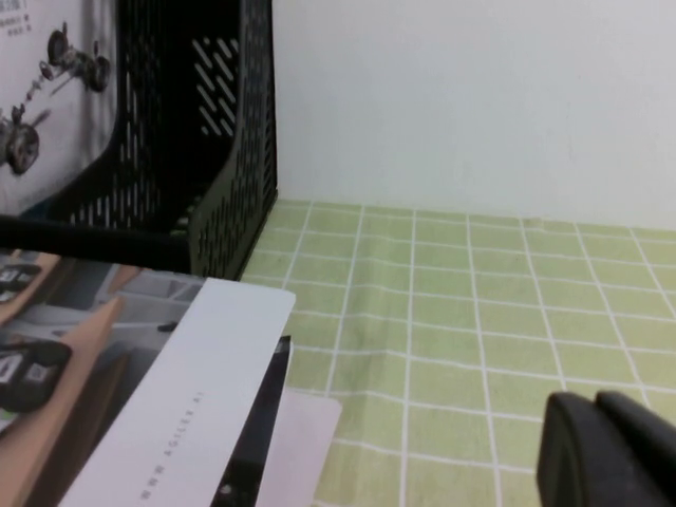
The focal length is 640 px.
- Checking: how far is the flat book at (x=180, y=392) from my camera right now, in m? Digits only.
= 0.255
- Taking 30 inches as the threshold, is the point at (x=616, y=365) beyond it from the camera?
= no
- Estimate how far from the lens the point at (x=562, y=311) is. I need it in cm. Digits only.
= 45.9
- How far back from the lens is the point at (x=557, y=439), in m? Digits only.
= 0.104
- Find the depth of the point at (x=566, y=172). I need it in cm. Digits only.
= 55.0
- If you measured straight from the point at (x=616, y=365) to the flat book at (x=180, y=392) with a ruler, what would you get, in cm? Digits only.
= 29.0
